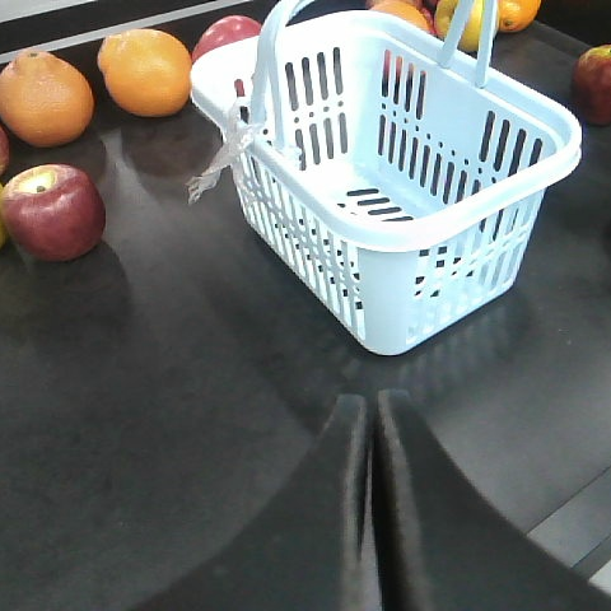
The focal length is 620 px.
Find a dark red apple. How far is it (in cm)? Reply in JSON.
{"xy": [231, 28], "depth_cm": 67.3}
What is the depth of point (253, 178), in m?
0.484
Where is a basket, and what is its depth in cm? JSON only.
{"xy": [392, 162], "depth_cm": 60.6}
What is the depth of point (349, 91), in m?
0.582
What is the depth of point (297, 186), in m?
0.388
